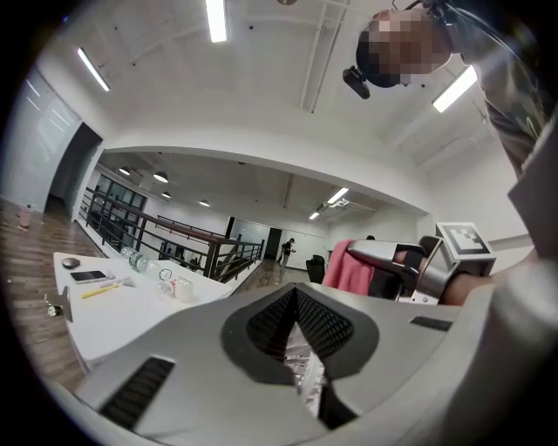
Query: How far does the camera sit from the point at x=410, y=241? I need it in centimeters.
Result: 237.6
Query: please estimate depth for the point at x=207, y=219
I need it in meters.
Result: 5.198
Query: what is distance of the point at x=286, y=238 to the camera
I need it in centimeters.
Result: 565.0
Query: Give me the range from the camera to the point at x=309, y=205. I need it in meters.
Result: 5.883
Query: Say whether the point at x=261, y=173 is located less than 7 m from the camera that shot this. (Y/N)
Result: Y
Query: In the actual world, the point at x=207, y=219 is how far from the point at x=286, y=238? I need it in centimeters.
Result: 361.9
